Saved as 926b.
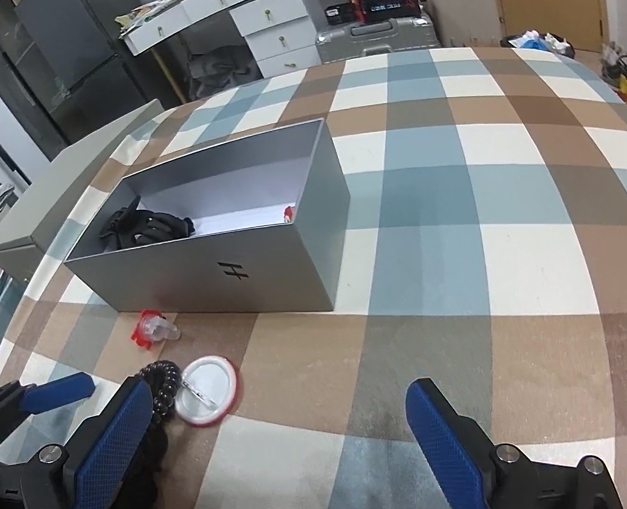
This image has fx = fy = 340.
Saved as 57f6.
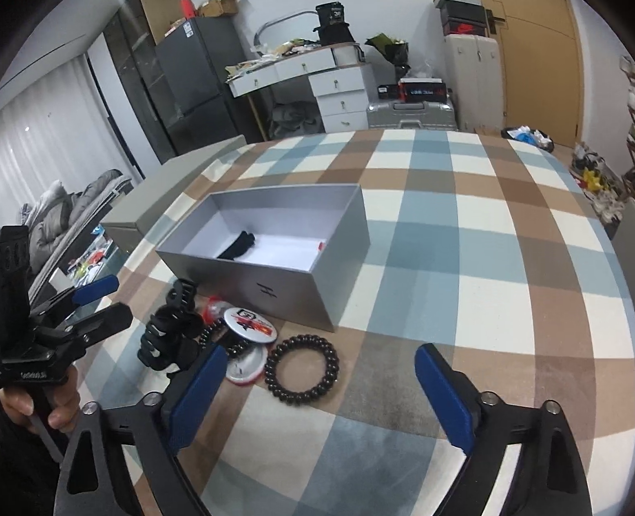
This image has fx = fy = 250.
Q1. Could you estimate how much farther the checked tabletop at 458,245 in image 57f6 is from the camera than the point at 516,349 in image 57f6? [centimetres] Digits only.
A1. 7.9

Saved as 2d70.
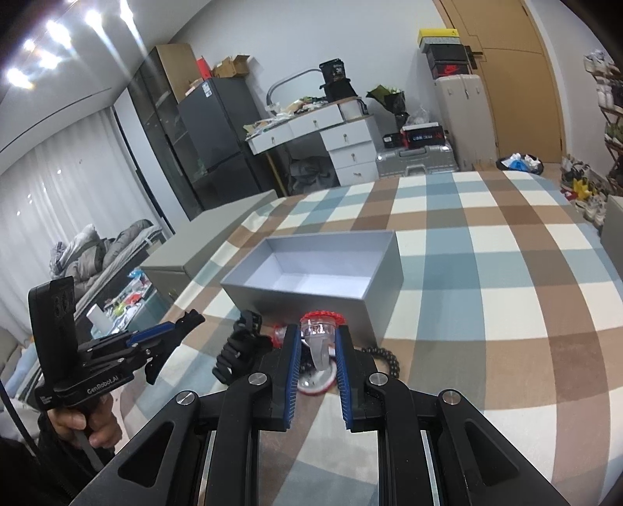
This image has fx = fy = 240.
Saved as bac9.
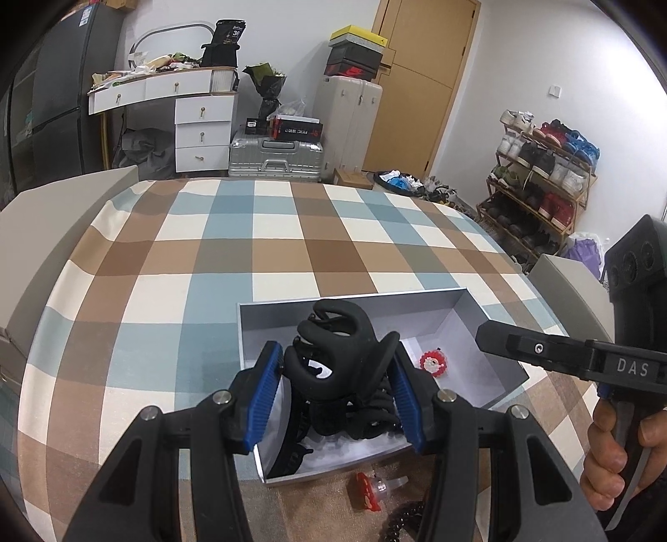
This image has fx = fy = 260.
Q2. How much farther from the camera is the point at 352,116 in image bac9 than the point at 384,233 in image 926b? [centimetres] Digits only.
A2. 102.3

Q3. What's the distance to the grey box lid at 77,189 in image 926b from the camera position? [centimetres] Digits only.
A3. 40.7

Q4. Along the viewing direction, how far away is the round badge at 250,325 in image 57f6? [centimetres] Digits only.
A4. 17.0

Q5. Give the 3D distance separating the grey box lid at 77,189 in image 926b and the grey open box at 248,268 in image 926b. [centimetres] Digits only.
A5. 41.0

